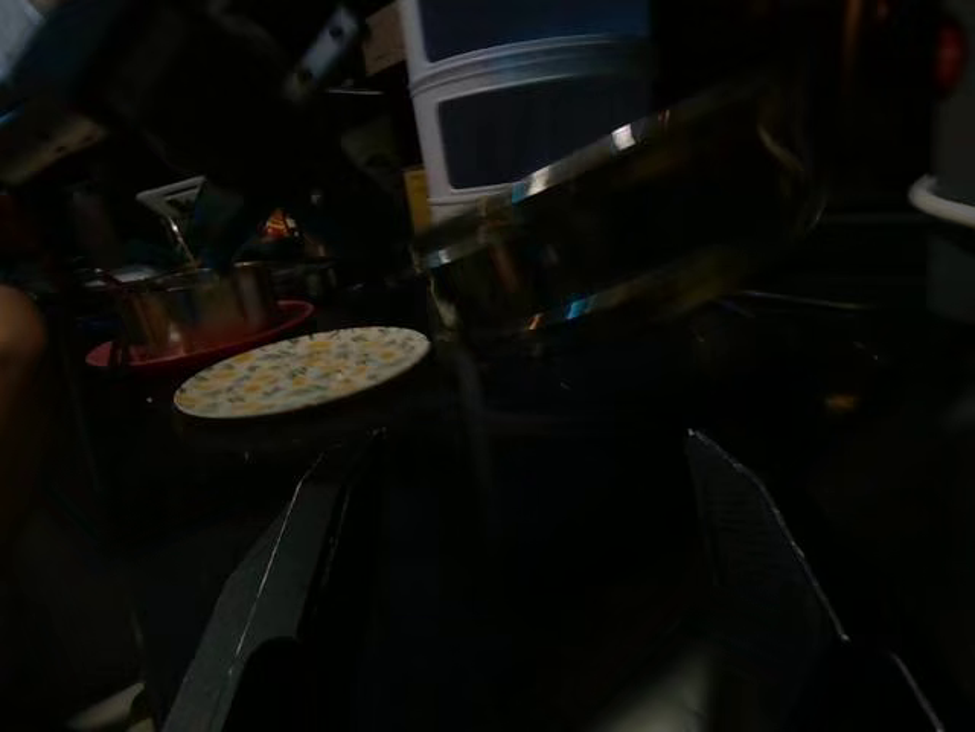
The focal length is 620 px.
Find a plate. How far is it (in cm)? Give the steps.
Position in the image: (316, 369)
Edge pixels: (174, 401), (428, 344)
Size in pixels = sqrt((428 - 174)^2 + (401 - 344)^2) = 260 px
Real size: about 17.2 cm
Distance from the camera = focal length * real size / size in pixels = 620 * 17.2 / 260 = 41.0 cm
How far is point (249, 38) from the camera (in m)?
0.223
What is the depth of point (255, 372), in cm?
44.7
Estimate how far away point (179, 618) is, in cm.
20.9
